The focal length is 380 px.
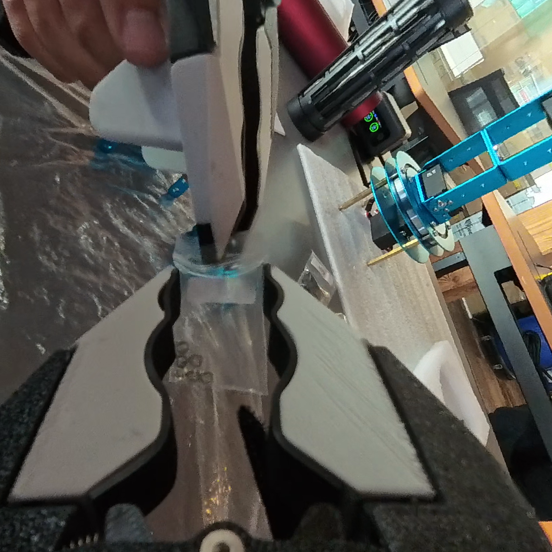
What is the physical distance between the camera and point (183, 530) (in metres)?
0.161

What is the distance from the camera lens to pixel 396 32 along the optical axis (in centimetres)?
40.9

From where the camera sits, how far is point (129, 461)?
0.062m

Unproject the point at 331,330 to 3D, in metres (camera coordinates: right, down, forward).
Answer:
(0.014, 0.015, 0.101)

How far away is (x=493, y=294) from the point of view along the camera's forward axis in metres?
1.218

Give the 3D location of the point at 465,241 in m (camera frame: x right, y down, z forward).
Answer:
(0.578, -0.093, 1.298)

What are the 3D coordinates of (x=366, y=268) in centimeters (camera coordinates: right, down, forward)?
(9.6, -0.4, 44.0)

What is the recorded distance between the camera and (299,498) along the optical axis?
70 millimetres

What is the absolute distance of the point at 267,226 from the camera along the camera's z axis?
33.1cm

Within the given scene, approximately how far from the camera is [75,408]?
0.071m

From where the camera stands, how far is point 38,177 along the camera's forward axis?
7.19 inches

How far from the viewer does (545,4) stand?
4339 millimetres
